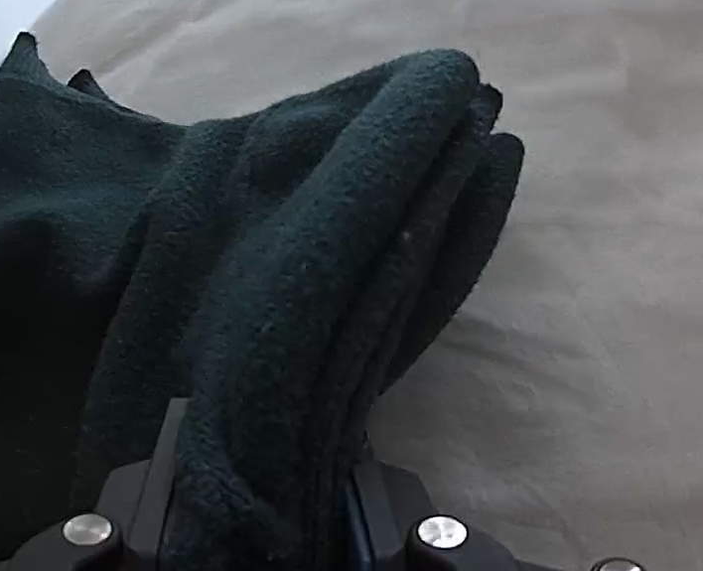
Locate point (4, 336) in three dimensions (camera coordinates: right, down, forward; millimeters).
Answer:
(-129, 20, 200)

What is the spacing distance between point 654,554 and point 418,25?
322 mm

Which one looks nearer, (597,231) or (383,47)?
(597,231)

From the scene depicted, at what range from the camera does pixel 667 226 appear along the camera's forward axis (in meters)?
0.220

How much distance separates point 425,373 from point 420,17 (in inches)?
9.90

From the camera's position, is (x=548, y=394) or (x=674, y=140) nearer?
(x=548, y=394)

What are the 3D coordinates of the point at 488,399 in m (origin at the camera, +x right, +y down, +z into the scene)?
(0.048, 0.040, 0.206)

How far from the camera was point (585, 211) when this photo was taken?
0.238 metres

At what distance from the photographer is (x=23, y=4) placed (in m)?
1.352

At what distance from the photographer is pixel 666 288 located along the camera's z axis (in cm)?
20.6

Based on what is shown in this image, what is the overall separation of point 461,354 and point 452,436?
0.032 m

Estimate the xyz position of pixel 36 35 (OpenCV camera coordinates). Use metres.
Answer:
(-0.363, -0.295, 0.595)

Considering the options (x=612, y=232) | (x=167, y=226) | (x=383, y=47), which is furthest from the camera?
(x=383, y=47)

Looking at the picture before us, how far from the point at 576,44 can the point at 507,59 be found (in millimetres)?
41

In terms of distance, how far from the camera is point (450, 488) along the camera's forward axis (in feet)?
0.628

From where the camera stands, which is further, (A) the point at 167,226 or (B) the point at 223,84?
(B) the point at 223,84

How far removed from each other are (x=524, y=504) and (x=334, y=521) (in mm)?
110

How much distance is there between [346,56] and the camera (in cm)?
36.3

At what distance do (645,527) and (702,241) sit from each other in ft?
0.369

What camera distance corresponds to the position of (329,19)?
0.399 metres

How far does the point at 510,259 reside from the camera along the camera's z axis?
0.774ft

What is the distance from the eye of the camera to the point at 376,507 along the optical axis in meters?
0.086

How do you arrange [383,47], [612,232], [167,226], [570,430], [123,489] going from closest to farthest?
[123,489] < [167,226] < [570,430] < [612,232] < [383,47]
